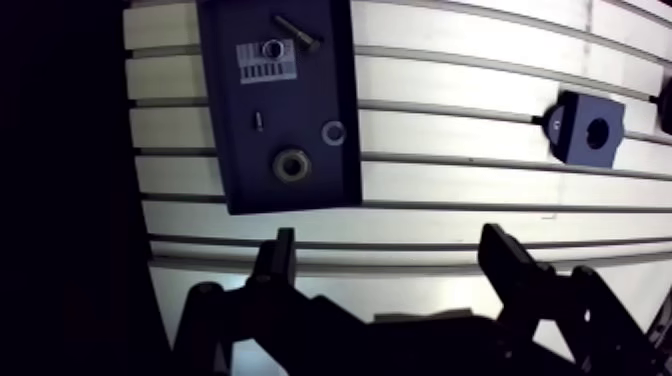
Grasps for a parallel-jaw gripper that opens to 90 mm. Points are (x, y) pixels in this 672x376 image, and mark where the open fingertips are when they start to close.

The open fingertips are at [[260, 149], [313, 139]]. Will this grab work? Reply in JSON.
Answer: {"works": false, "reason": "slips"}

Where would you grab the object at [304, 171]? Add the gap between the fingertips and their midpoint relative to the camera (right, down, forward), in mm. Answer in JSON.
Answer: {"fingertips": [[263, 159], [322, 171]], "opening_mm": 55, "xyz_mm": [-26, -24, 354]}

